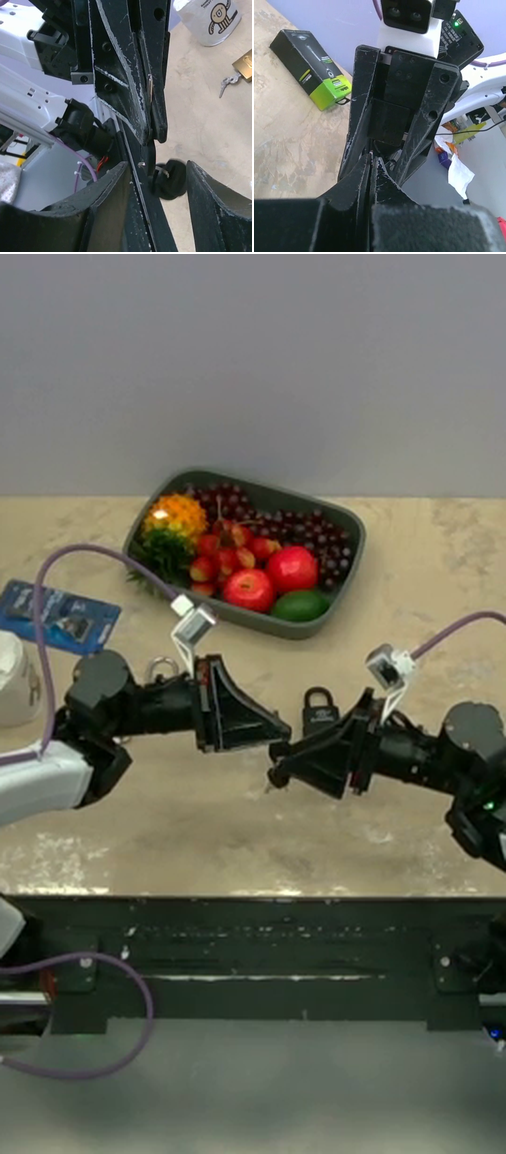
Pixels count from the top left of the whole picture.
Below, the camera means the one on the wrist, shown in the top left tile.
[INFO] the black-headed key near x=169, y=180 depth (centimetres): 16
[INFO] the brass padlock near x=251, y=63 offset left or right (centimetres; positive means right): +16
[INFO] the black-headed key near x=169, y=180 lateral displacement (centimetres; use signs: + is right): +1
